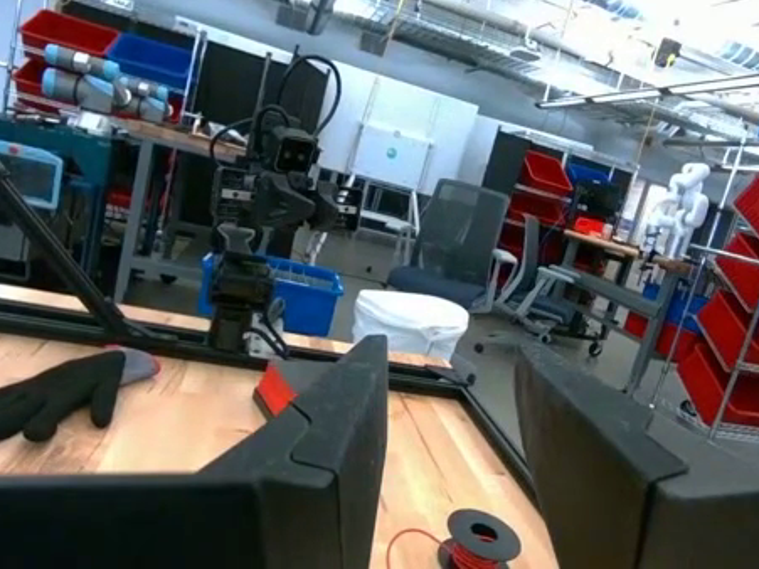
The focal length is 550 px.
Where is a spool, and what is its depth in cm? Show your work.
Pixel: (480, 534)
Edge pixels: (448, 538), (519, 538)
Size in the image = 519 - 448 = 71 px
True size ≈ 6.3 cm
Distance = focal length × true size / size in the image = 550 × 6.3 / 71 = 48.8 cm
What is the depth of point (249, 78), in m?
3.649
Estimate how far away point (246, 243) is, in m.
0.730
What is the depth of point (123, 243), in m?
2.456
